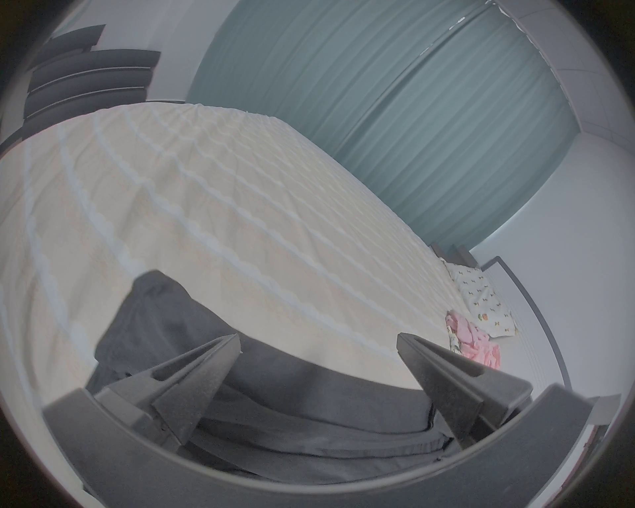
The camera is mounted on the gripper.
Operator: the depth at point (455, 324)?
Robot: Approximately 44.9 cm.
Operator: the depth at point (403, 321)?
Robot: Approximately 31.5 cm.
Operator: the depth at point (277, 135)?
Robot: Approximately 63.3 cm.
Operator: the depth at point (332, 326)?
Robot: Approximately 20.7 cm.
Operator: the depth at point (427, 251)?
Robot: Approximately 100.3 cm.
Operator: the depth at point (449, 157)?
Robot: Approximately 103.8 cm.
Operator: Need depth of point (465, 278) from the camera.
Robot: It's 102.3 cm away.
